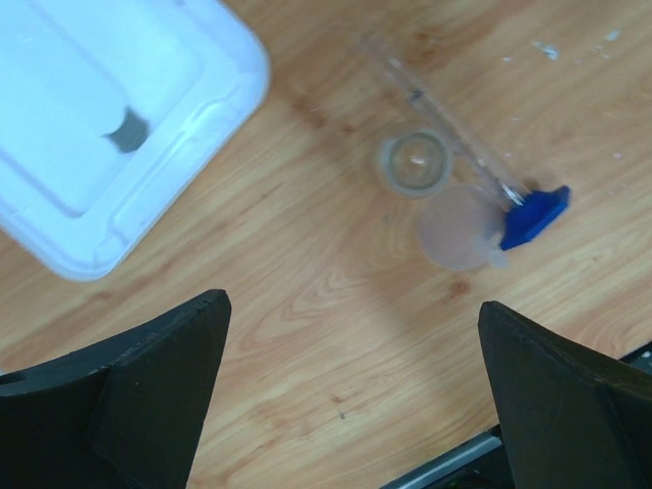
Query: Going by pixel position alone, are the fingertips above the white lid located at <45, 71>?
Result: nope
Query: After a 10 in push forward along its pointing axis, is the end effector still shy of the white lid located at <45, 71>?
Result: nope
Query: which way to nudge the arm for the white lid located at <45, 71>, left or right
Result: left
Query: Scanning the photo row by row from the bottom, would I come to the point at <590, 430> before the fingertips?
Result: yep
